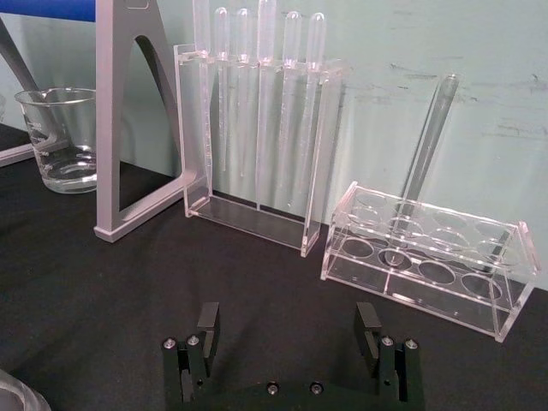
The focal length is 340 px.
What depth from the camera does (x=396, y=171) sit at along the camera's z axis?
1.133 ft

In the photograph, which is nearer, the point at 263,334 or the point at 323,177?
the point at 263,334

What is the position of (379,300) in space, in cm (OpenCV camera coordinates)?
(9.6, 8.5, 30.0)

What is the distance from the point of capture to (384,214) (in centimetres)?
35.7

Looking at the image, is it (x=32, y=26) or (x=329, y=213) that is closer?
(x=329, y=213)

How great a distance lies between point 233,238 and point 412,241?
0.188m

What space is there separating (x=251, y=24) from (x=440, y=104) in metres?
0.183

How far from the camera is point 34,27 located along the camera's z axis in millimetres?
509

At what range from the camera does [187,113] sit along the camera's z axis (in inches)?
13.80

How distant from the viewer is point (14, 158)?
0.504 m

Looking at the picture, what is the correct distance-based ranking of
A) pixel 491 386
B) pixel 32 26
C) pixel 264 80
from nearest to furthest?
pixel 491 386, pixel 264 80, pixel 32 26

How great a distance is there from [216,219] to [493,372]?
29.2 centimetres

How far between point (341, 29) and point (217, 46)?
0.386 feet

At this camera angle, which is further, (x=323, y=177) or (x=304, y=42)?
(x=323, y=177)

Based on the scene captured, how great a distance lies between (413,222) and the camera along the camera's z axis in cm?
33.8

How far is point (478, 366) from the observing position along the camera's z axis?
0.249 metres

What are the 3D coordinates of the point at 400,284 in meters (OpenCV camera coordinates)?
(0.121, 0.074, 0.316)

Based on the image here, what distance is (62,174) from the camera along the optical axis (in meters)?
0.423

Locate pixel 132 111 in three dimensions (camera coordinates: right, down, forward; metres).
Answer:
(-0.201, -0.136, 0.484)

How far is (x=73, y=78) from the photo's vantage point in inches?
20.31

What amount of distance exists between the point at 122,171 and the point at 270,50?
0.318 meters

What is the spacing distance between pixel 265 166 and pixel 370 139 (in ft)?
0.423

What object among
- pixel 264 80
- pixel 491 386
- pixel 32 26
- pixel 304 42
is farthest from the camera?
pixel 32 26
